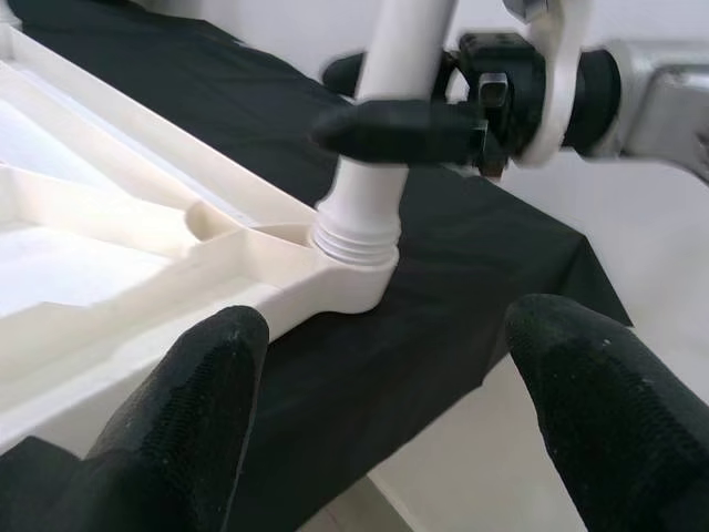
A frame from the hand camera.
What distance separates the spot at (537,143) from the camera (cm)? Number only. 20.6
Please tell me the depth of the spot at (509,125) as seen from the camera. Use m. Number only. 0.206
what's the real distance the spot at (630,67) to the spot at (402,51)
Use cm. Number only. 10.2
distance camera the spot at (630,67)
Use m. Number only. 0.200
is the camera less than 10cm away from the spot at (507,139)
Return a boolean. false
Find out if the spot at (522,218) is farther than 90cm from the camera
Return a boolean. false
